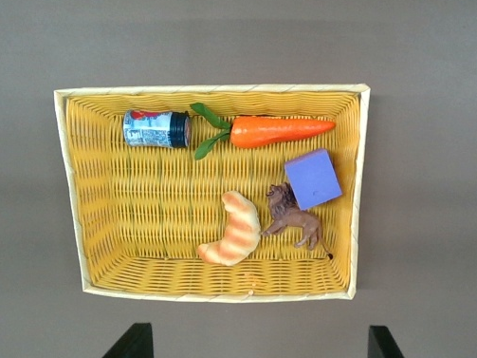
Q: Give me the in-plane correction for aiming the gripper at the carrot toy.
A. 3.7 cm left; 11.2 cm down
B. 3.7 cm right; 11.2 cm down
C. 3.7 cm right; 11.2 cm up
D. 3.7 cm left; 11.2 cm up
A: D
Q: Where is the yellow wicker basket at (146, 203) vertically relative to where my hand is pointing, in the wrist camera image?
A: 1.0 cm up
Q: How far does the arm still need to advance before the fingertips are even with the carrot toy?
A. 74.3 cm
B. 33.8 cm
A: B
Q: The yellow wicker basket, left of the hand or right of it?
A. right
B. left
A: B
